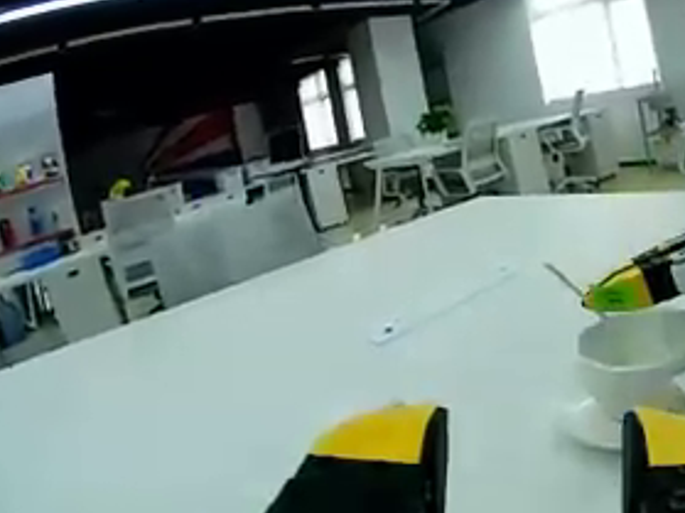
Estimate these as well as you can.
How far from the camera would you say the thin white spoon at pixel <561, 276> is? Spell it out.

Six hundred ninety-one millimetres.

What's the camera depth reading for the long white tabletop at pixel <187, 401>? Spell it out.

Six hundred forty-three millimetres.

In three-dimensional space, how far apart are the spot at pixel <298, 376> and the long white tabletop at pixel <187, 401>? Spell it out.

One hundred fifty-six millimetres.

